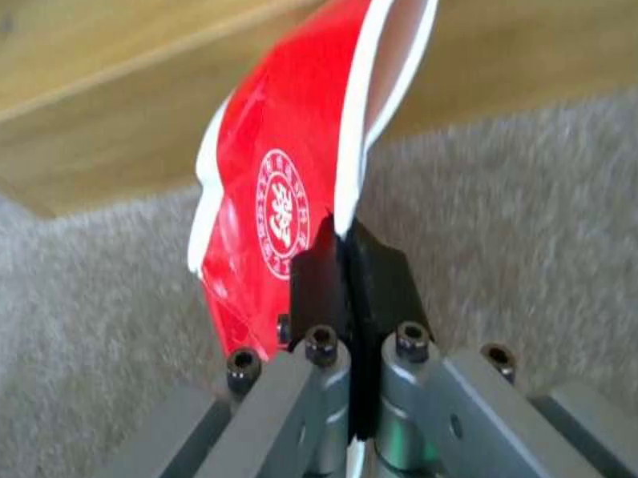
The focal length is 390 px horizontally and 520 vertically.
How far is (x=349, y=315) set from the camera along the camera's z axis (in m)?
0.10

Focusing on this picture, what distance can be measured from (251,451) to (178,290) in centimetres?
22.9

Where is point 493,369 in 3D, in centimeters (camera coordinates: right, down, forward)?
(3.5, 2.0, 7.8)

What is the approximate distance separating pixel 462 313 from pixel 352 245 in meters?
0.11

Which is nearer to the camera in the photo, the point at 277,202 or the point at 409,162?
the point at 277,202

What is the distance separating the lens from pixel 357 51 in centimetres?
11.5

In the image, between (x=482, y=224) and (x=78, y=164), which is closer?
(x=482, y=224)

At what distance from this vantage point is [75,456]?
25.4 centimetres

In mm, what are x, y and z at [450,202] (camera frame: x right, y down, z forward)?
(76, -16, 229)

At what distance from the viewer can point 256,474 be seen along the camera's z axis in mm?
60

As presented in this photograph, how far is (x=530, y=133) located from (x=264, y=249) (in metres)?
0.16

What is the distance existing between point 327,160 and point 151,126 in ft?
0.54

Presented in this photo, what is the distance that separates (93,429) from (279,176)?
208 millimetres

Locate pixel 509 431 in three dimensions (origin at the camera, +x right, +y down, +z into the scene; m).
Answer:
(0.032, 0.024, 0.065)

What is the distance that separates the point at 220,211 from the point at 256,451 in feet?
0.41

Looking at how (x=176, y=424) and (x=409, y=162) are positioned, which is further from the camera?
(x=409, y=162)

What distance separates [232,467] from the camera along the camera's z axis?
0.06 meters

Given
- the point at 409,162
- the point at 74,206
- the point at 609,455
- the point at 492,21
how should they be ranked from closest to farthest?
the point at 609,455 < the point at 492,21 < the point at 409,162 < the point at 74,206

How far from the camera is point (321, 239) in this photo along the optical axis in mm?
125

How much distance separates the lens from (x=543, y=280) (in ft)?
0.66

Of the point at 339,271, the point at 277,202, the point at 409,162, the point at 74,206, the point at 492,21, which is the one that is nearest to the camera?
the point at 339,271

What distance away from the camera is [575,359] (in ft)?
0.61

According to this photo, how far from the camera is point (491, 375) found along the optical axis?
0.08m
